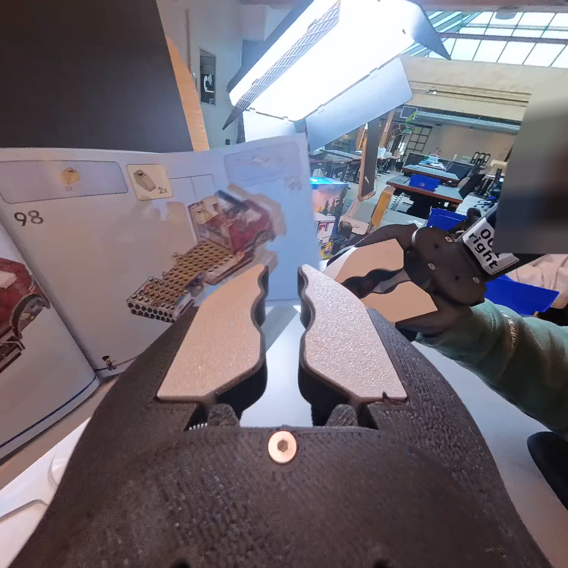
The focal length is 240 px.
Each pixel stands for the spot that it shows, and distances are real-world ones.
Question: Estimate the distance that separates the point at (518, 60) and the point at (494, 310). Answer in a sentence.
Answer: The point at (494, 310) lies at a distance from the point at (518, 60) of about 732.2 centimetres.

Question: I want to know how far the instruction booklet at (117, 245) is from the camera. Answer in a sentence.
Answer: Looking through the camera, the instruction booklet at (117, 245) is about 14.6 centimetres away.

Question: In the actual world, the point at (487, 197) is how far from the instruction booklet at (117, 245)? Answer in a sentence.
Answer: The real-world distance between the point at (487, 197) and the instruction booklet at (117, 245) is approximately 490.5 centimetres.

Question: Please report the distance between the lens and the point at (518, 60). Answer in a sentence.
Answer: Relative to the camera, the point at (518, 60) sits at a depth of 449.7 centimetres.

